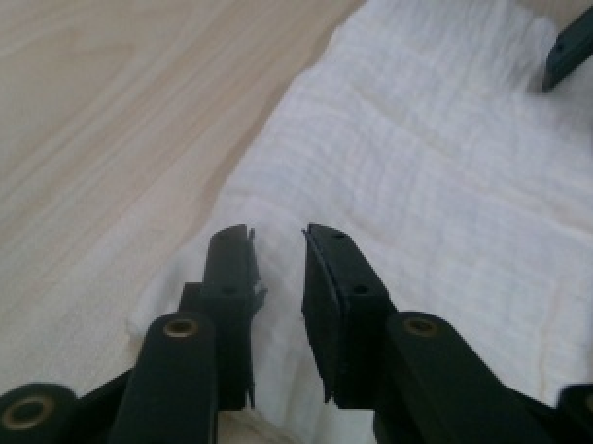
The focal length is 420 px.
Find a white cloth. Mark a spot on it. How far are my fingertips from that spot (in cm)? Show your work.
Where the fingertips would meet: pixel (273, 261), depth ≈ 11.4 cm
White cloth: pixel (417, 150), depth ≈ 17.9 cm
Forward = object depth − fingertip depth = 17.9 − 11.4 = 6.5 cm
Right of the fingertips ≈ 6.7 cm
Down from the fingertips ≈ -4.3 cm
Distance = √(forward² + right² + down²) = √(6.5² + 6.7² + (-4.3)²) = 10.3 cm
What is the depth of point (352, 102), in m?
0.180
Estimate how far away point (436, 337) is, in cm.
6.7
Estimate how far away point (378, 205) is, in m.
0.163
